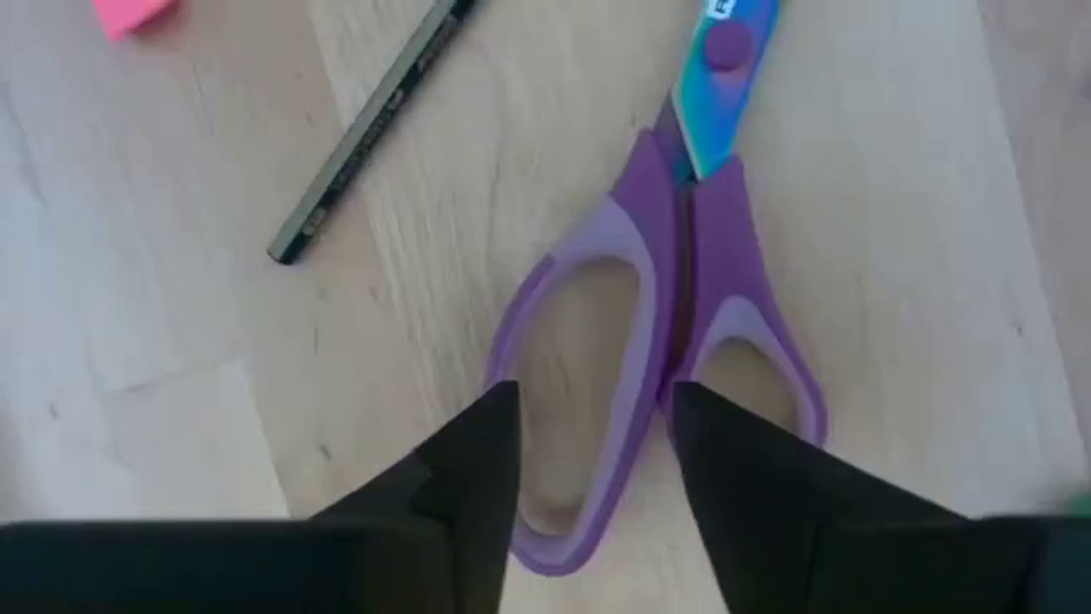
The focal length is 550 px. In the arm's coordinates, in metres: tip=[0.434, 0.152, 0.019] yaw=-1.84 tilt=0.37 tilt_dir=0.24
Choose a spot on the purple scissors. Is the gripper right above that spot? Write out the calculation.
Purple scissors: pixel (669, 224)
Where the gripper would land: (604, 400)
Gap right in the image ≈ 0.013 m
Gap up in the image ≈ 0.036 m
Image right, in the arm's axes = (cos(yaw), sin(yaw)) = (cos(-1.84), sin(-1.84)) = (-0.266, -0.964)
Image up, in the arm's axes = (-sin(yaw), cos(yaw)) = (0.964, -0.266)
Move = gap right × image right + gap up × image up = 0.013 × (-0.266, -0.964) + 0.036 × (0.964, -0.266) = (0.031, -0.022) m
New position = tip + move = (0.434, 0.152) + (0.031, -0.022) = (0.465, 0.130) m
Distance to move = √(0.031² + (-0.022)²) = 0.038 m
Lined up (within 0.02 m)? 0.038 ≥ 0.02, so no
